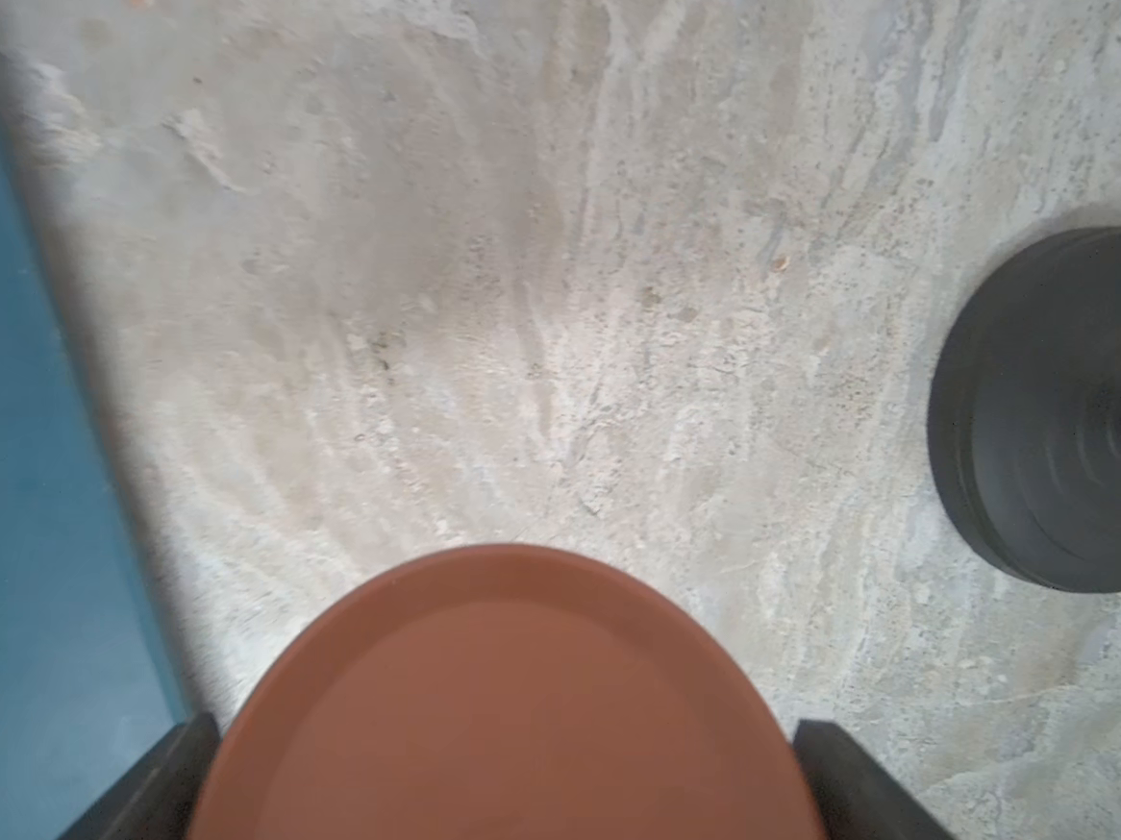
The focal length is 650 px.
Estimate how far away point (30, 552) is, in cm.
18.5
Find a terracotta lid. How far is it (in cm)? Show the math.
Location: (630, 806)
Edges: (227, 734), (781, 734)
Apparent size = 781 - 227 = 554 px
True size ~ 6.7 cm
Distance = focal length * true size / apparent size = 650 * 6.7 / 554 = 7.9 cm
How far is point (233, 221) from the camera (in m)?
0.187
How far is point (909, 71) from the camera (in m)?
0.206
